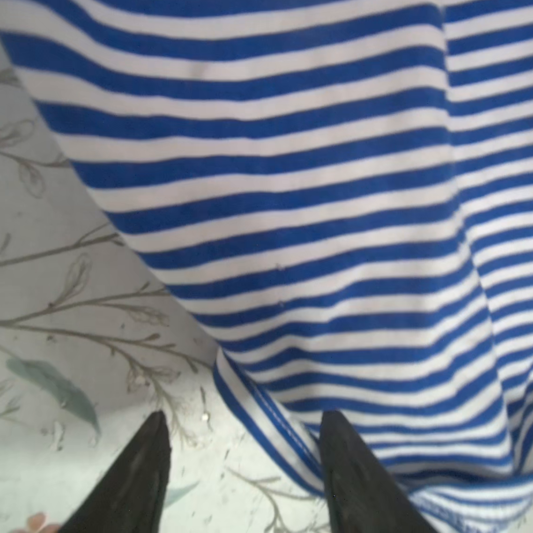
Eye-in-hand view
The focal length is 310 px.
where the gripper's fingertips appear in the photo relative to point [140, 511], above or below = above
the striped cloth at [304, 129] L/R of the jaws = right
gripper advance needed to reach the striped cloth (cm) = 3.4
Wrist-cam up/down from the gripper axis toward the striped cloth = up
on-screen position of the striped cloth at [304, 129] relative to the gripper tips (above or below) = above
